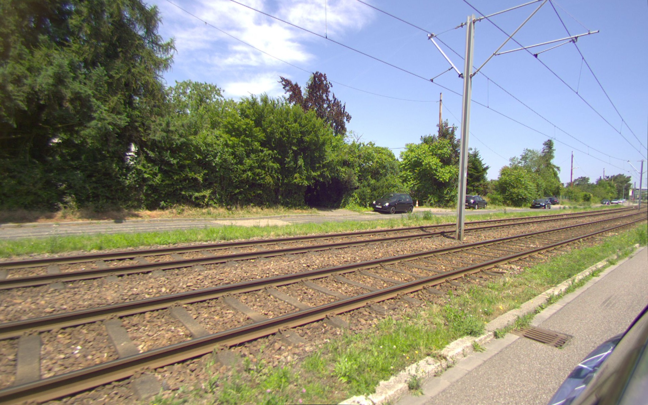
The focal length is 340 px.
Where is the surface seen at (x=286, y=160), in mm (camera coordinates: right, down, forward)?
(-1953, -2155, 19907)

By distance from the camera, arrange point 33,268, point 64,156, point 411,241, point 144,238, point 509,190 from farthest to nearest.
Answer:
1. point 509,190
2. point 64,156
3. point 411,241
4. point 144,238
5. point 33,268

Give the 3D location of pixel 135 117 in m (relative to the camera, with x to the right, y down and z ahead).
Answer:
(-8.33, -3.55, 15.19)

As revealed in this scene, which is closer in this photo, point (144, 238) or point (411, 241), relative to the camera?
point (144, 238)

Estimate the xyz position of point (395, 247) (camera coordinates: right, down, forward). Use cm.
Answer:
(209, 130, 922)

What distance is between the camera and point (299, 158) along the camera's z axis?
68.1 feet

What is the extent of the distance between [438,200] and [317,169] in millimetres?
16180

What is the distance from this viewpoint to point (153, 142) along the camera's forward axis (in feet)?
51.7

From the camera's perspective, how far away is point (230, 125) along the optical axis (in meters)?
18.4

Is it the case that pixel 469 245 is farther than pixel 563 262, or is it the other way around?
pixel 469 245

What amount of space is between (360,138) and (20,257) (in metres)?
23.2

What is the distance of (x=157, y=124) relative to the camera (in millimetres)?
15236

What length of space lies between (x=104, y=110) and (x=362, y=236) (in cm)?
1071

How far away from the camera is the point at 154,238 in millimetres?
8634

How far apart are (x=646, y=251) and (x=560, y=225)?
27.4 feet

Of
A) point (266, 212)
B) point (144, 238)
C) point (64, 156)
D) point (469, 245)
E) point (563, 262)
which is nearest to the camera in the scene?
point (563, 262)

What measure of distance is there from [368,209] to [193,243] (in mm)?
17524

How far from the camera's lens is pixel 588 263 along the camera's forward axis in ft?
24.8

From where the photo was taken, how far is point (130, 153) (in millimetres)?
16414

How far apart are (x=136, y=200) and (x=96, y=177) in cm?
202

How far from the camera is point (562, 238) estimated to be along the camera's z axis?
12.6m

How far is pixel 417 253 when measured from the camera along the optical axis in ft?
26.5

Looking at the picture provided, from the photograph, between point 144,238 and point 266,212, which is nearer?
point 144,238
